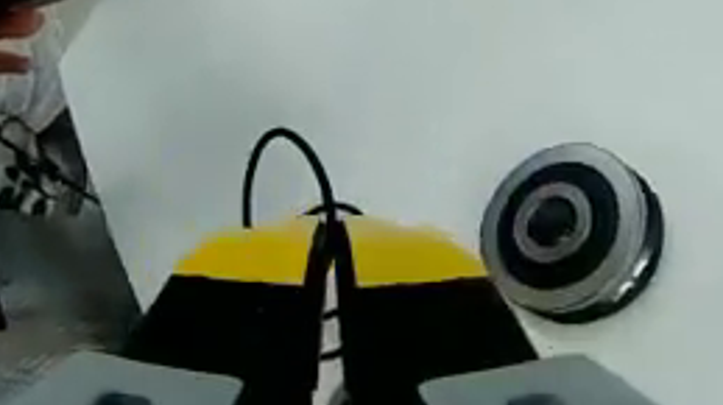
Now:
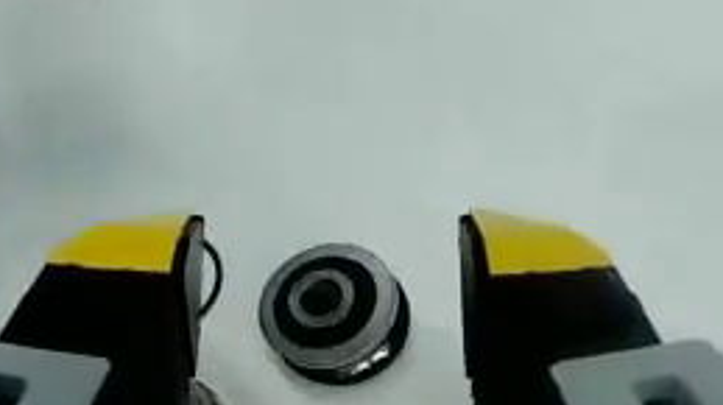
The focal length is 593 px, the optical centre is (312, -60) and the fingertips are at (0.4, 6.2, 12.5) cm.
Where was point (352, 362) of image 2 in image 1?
[612, 286]
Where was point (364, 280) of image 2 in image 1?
[597, 185]
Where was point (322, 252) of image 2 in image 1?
[538, 163]
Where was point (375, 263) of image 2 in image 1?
[605, 159]
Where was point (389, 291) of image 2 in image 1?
[631, 189]
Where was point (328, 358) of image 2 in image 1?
[579, 294]
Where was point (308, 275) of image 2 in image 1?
[530, 196]
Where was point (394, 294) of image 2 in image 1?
[638, 191]
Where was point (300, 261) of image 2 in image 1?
[515, 181]
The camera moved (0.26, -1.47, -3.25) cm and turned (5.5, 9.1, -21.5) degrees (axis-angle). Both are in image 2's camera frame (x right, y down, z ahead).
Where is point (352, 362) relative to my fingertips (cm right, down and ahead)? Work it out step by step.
In image 1: (612, 286)
Lens distortion: too large to triangulate
Depth by eye ~ 13.3 cm
Right of the camera ~ 1.1 cm
Down from the camera ~ 11.6 cm
Offset = (right, down, depth) - fingertips = (1.1, 11.6, 13.3) - (0.4, 6.2, 12.5) = (0.7, 5.4, 0.8) cm
Between the fingers? no
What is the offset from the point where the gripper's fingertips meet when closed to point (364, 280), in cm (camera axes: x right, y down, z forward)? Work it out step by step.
In image 1: (597, 185)
Lens distortion: too large to triangulate
Depth by eye ~ 14.9 cm
Right of the camera ~ 1.5 cm
Down from the camera ~ 9.7 cm
Offset = (right, down, depth) - fingertips = (1.5, 9.7, 14.9) - (0.4, 6.2, 12.5) = (1.1, 3.5, 2.4) cm
Between the fingers? no
